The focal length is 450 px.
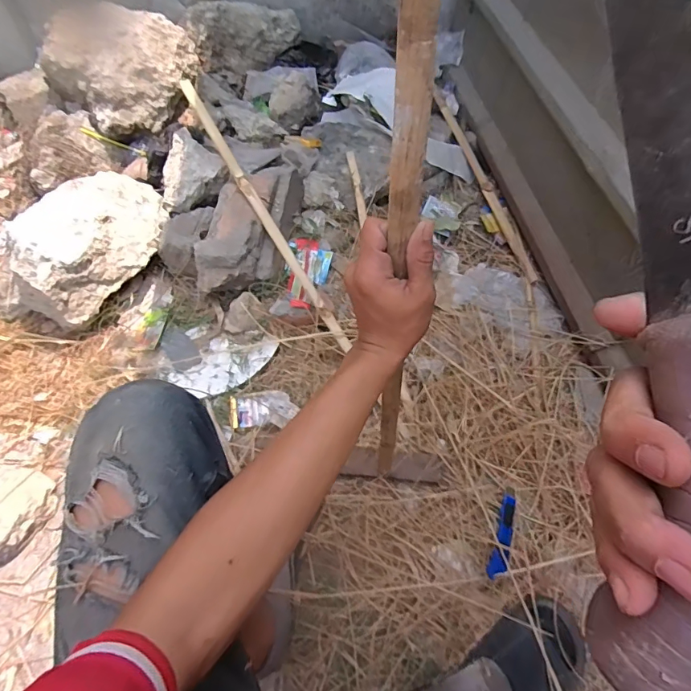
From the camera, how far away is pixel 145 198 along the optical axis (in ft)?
3.443

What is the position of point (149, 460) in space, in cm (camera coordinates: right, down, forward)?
(-17.0, 9.9, 40.0)

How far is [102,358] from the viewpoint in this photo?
3.246 ft

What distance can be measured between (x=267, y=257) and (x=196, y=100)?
0.376 meters

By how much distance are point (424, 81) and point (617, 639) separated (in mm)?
284

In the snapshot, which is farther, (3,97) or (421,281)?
(3,97)

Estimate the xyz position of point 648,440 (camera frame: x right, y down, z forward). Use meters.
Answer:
(0.095, 0.030, 0.143)

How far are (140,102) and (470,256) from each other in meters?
0.891

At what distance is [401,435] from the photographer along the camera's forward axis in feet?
2.922

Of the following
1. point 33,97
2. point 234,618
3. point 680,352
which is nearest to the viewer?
point 680,352

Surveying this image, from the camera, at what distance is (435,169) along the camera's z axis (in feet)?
3.963

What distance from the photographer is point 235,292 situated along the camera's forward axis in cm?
103.0

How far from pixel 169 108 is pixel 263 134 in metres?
0.240

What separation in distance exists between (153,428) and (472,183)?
1.054m

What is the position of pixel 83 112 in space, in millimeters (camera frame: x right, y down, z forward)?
(-669, -595, 1142)

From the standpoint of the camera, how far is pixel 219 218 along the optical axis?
999 millimetres

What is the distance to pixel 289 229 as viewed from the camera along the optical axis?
1.069 meters

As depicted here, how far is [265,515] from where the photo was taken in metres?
0.355

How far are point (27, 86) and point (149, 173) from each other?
545 millimetres

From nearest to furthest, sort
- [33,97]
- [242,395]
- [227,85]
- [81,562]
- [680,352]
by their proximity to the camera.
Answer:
[680,352] → [81,562] → [242,395] → [33,97] → [227,85]

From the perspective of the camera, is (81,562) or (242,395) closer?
(81,562)

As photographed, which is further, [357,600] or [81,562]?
[357,600]

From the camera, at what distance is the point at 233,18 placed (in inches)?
51.33
